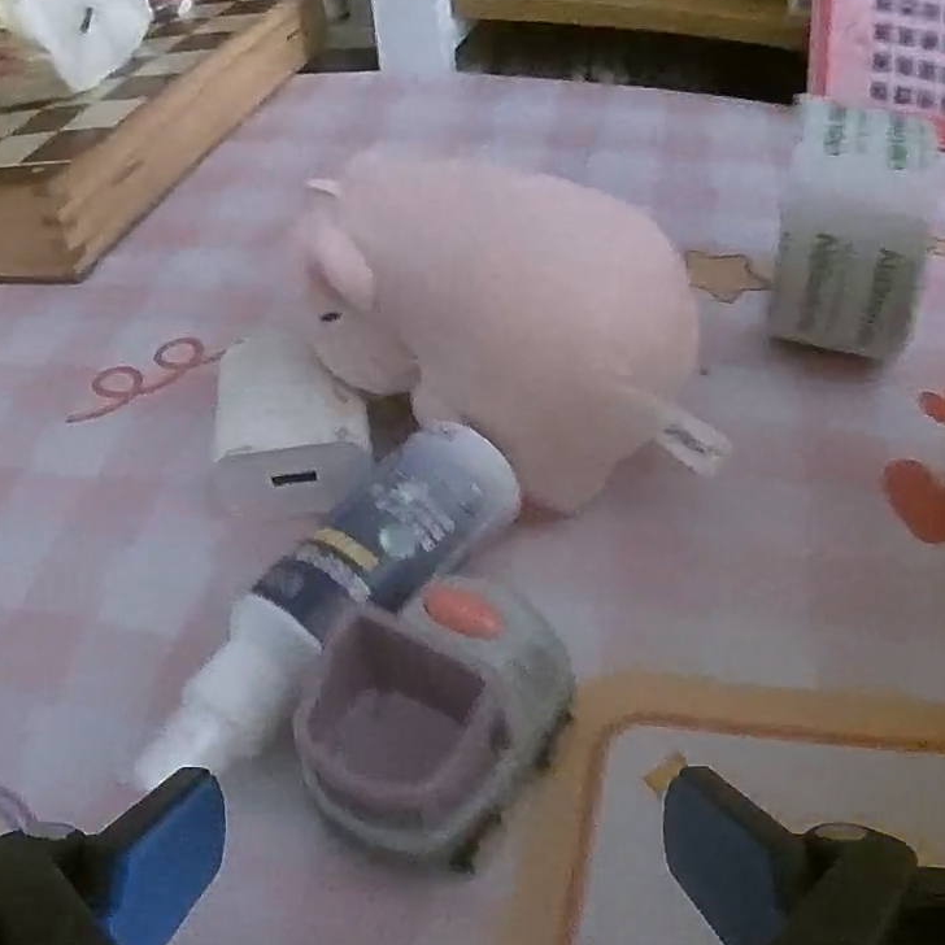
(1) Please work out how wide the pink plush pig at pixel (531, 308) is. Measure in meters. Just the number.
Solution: 0.072
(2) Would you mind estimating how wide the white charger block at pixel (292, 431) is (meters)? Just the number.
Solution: 0.044
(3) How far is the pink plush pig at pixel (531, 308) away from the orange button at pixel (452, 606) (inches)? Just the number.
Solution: 3.1
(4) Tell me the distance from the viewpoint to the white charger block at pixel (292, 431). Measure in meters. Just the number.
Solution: 0.256
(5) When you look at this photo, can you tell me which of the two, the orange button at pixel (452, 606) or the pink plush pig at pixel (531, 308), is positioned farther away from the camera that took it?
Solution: pink plush pig
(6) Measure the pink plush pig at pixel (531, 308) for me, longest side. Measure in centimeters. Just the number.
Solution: 10.9
